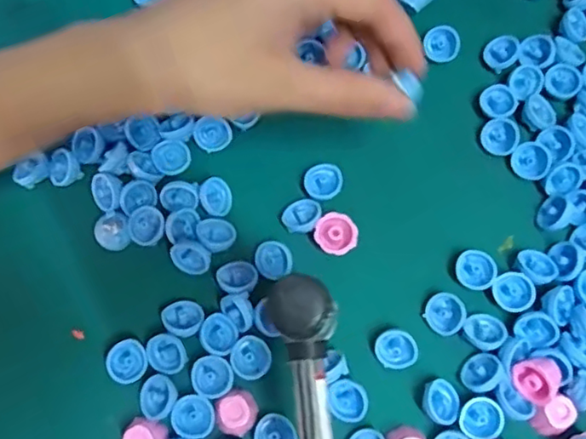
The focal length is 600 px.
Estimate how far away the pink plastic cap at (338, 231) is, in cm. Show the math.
Edges: (313, 233), (358, 233)
Actual size: about 2.3 cm
Apparent size = 358 - 313 = 45 px
Depth = focal length * actual size / apparent size = 600 * 2.3 / 45 = 30.7 cm
